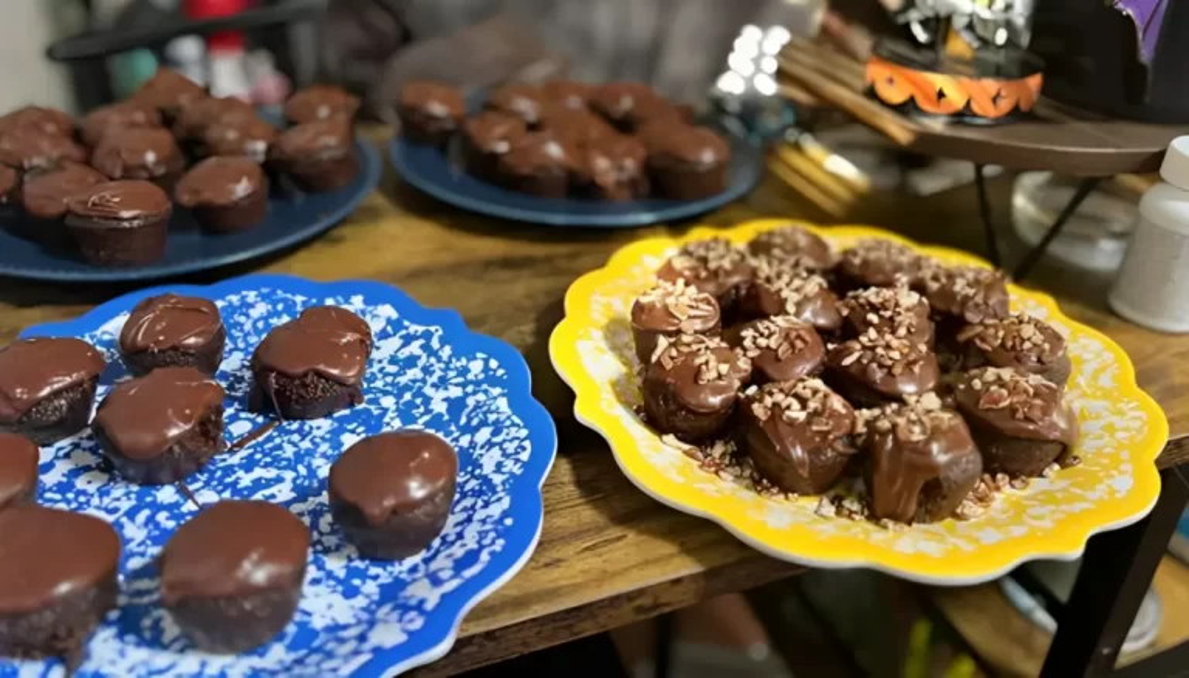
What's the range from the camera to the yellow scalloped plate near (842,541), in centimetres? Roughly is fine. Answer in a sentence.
The distance from the camera to the yellow scalloped plate near (842,541) is 59 cm.

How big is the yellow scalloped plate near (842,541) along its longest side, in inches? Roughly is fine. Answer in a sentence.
The actual length of the yellow scalloped plate near (842,541) is close to 10 in.

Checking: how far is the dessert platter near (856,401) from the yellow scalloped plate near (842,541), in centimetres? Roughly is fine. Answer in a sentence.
The distance from the dessert platter near (856,401) to the yellow scalloped plate near (842,541) is 10 cm.

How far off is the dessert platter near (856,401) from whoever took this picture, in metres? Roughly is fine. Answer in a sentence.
In this image, the depth of the dessert platter near (856,401) is roughly 0.67 m.

